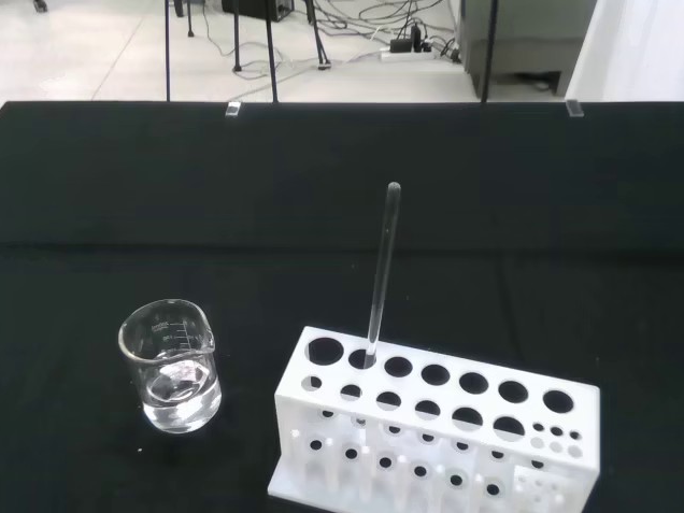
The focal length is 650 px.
<question>How far does the camera sit from point (452,37) (mm)? Digits only.</question>
<answer>2918</answer>
<question>How far does the camera sit from point (127,60) (mm)? Digits only.</question>
<answer>2793</answer>
<question>How far does the camera sit from the white test tube rack located at (433,430) (mm)? Digits only.</question>
<answer>454</answer>
<question>How far does the camera sit from point (265,428) (mm)? Digits only.</question>
<answer>562</answer>
